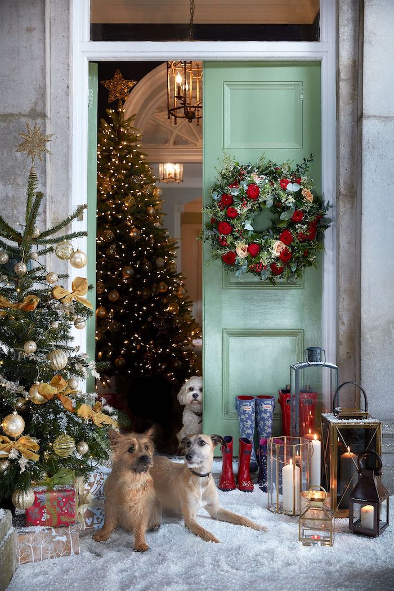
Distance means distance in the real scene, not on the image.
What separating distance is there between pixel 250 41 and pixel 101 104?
118 inches

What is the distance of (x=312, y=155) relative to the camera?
4027mm

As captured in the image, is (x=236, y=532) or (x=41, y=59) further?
(x=41, y=59)

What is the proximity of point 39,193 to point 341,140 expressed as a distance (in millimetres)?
2160

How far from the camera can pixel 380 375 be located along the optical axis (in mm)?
3646

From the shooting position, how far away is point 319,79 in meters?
4.05

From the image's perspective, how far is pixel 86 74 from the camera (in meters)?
4.08

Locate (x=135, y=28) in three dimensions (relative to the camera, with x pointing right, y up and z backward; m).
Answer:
(-0.45, 1.94, -4.08)

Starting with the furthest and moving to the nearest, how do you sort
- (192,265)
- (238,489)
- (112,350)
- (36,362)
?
(192,265)
(112,350)
(238,489)
(36,362)

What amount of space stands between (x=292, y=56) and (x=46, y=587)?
3.64m

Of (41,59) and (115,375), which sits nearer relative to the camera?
(41,59)

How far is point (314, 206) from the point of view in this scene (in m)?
3.85

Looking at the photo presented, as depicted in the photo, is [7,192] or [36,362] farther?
[7,192]

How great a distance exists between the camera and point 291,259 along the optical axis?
3.83 metres

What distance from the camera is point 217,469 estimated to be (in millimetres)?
3787

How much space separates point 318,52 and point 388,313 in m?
1.93

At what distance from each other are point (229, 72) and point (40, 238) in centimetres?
207

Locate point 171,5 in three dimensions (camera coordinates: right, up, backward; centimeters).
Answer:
(-19, 212, -411)

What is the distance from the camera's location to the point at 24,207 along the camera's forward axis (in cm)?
386

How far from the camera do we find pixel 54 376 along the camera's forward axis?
2.52 m

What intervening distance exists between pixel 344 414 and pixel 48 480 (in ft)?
5.10

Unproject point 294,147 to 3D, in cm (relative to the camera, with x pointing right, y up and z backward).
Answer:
(70, 107, -405)

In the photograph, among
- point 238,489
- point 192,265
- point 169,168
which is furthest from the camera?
point 192,265
